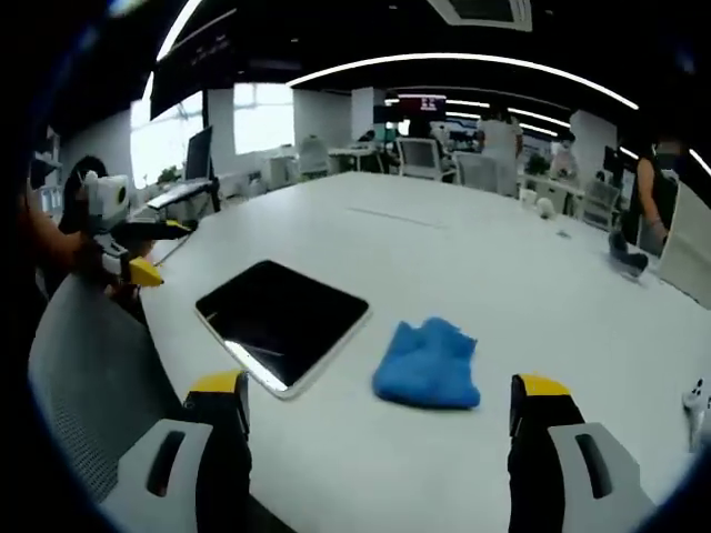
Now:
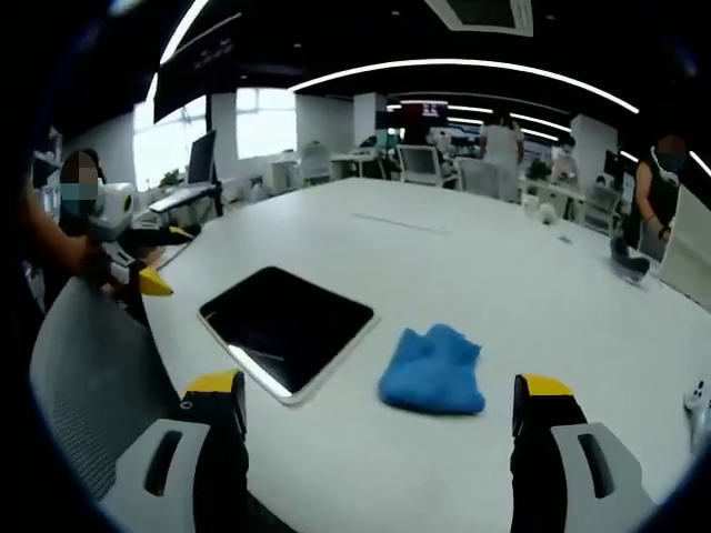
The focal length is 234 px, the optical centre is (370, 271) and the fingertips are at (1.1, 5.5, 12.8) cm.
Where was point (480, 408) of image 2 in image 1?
[475, 402]
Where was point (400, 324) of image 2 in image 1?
[394, 318]
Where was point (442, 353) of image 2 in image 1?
[437, 347]
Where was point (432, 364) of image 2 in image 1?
[426, 358]
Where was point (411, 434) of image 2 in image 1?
[406, 428]
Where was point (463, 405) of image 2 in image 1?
[458, 399]
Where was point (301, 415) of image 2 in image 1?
[296, 409]
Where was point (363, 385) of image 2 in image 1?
[358, 379]
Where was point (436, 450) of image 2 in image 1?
[431, 444]
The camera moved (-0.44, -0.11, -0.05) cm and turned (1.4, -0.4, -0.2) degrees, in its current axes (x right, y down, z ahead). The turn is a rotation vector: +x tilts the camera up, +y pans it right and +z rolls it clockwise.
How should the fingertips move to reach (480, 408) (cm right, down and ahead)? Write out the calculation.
Same point in image 1: (475, 402)
Lens distortion: too large to triangulate
Depth ≈ 16.3 cm
Right of the camera ≈ 9.6 cm
Down from the camera ≈ 11.9 cm
From the fingertips = (right, down, depth) - fingertips = (9.6, 11.9, 16.3) - (1.1, 5.5, 12.8) = (8.5, 6.4, 3.5) cm
Between the fingers? no
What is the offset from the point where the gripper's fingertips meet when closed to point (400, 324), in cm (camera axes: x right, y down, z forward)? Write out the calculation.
Same point in image 1: (394, 318)
Lens distortion: small
With the camera's turn undone = (394, 318) rotated by (-1.4, 0.4, 0.2) degrees = (396, 324)
Disparity in x = 396 - 400 = -4 px, too small to triangulate
Depth ≈ 27.9 cm
Right of the camera = (x - centre x) × depth / focal length = (400 - 370) × 27.9 / 234 = 3.6 cm
Down from the camera = (y - centre y) × depth / focal length = (324 - 271) × 27.9 / 234 = 6.3 cm
From the fingertips = (right, down, depth) - fingertips = (3.6, 6.3, 27.9) - (1.1, 5.5, 12.8) = (2.5, 0.8, 15.1) cm
Between the fingers? no
